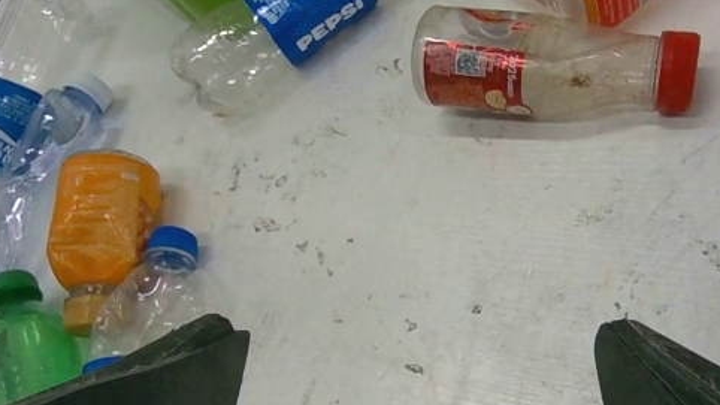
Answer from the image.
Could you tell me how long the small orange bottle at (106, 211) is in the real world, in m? 0.120 meters
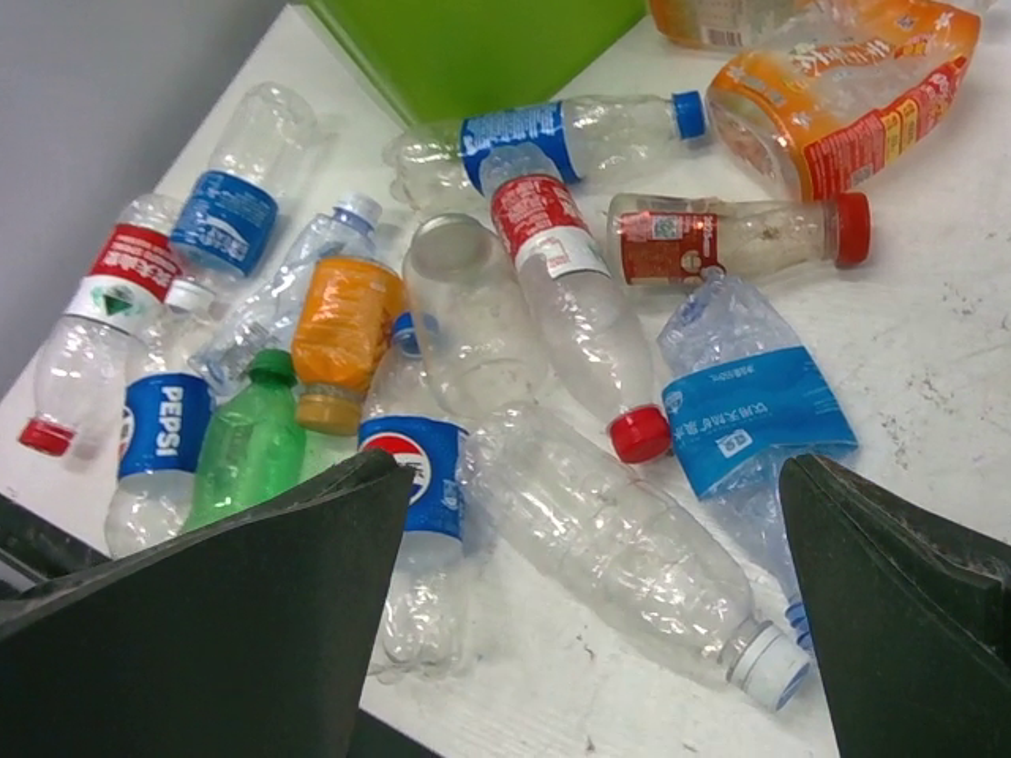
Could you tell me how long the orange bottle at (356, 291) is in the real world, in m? 0.129 meters
